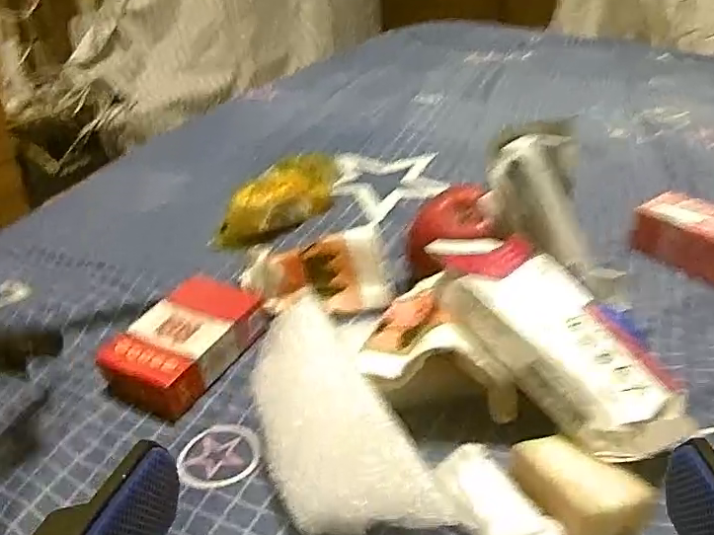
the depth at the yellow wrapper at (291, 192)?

Around 45.8 cm

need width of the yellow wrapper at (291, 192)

Around 4.8 cm

